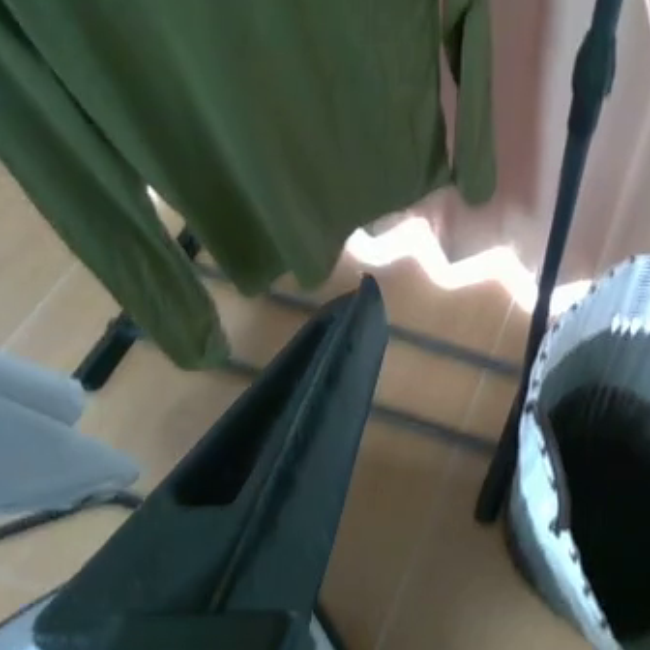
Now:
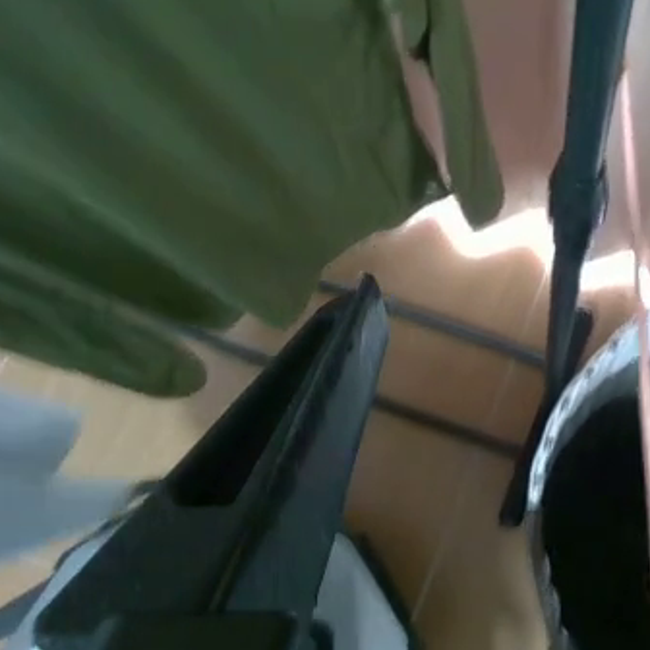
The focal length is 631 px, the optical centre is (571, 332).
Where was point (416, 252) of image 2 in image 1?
[399, 284]
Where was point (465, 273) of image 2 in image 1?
[442, 302]
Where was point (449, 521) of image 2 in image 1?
[428, 520]
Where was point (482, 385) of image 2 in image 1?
[459, 395]
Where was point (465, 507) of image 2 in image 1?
[443, 507]
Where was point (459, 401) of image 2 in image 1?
[437, 409]
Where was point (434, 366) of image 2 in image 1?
[414, 378]
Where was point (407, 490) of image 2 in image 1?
[387, 492]
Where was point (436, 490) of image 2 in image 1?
[415, 491]
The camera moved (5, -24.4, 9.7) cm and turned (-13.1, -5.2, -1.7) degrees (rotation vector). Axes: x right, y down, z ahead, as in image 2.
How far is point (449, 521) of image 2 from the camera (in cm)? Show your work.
Same point in image 1: (428, 520)
Lens distortion: small
Without the rotation = (428, 520) rotated by (13.1, 5.2, 1.7) degrees = (489, 365)
Parallax in y = 365 − 521 = -156 px
Pixels from centre = 365 − 332 = 33 px
Depth = (focal length × move down − pixels from centre × move ahead) / parallax = (631 × (-24.4) − 33 × 9.7) / (-156) = (-15396.4 − 320.1) / (-156) = -15716.5 / (-156) = 100.7 cm
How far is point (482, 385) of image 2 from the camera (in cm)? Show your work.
Same point in image 1: (459, 395)
Lens distortion: small
Without the rotation = (459, 395) rotated by (13.1, 5.2, 1.7) degrees = (518, 248)
Parallax in y = 248 − 385 = -137 px
Pixels from centre = 248 − 332 = -84 px
Depth = (focal length × move down − pixels from centre × move ahead) / parallax = (631 × (-24.4) − (-84) × 9.7) / (-137) = (-15396.4 − (-814.8)) / (-137) = -14581.6 / (-137) = 106.4 cm
